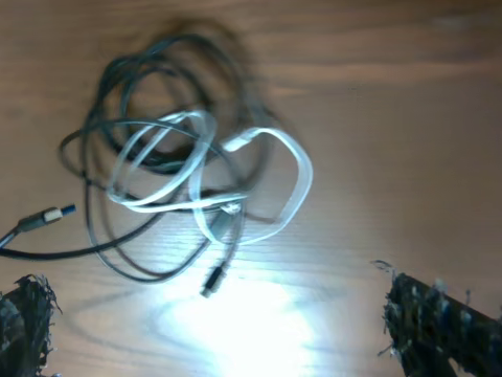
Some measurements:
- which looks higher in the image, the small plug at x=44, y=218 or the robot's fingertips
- The small plug at x=44, y=218 is higher in the image.
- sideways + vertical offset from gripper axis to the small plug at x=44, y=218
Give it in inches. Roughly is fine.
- The sideways and vertical offset from the gripper's axis to the small plug at x=44, y=218 is 7 inches to the left and 4 inches down.
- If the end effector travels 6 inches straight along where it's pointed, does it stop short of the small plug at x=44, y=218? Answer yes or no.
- yes
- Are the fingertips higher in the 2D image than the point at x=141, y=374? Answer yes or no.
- Yes.
